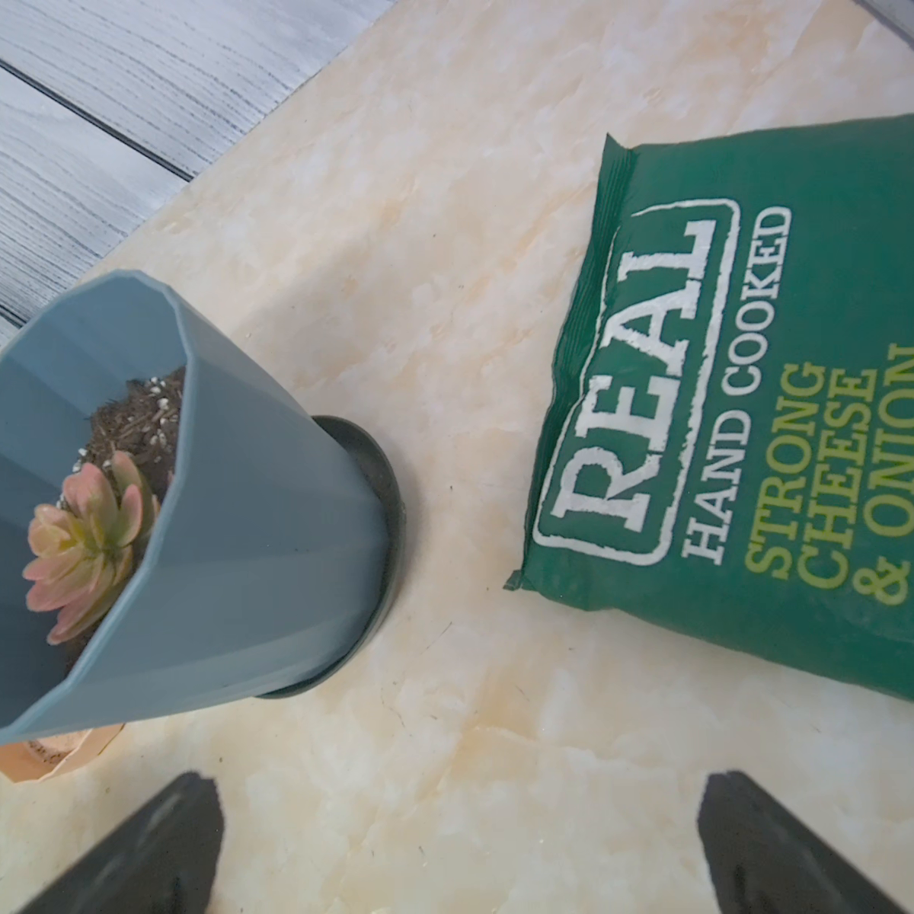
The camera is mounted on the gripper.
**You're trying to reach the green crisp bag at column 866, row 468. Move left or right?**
Right

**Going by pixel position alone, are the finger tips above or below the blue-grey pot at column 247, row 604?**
Below

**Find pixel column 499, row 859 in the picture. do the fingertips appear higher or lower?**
Higher

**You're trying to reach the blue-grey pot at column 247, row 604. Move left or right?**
Left

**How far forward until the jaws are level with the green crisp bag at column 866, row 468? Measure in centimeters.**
6.9 cm

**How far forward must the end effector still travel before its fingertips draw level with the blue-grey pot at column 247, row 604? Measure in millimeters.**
59 mm

